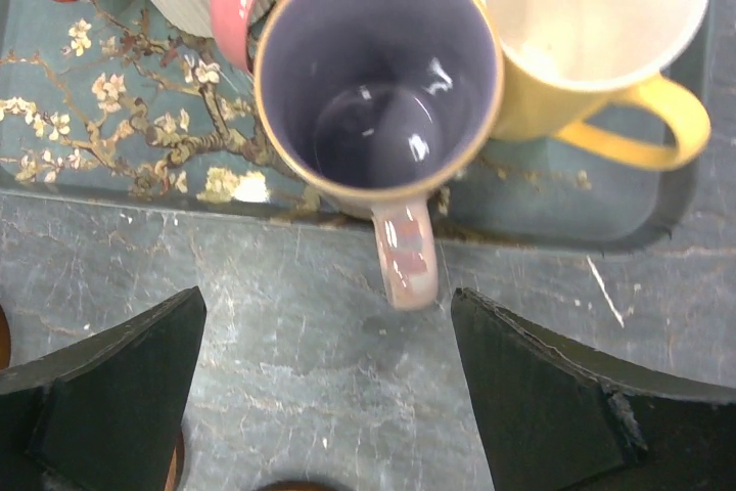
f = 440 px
(1) Looking at the image, is the yellow cup @ (590,48) situated on the gripper's left or right?
Solution: right
(2) Estimate depth: the yellow cup @ (590,48). I need it in centimetres. Round it.
Solution: 22 cm
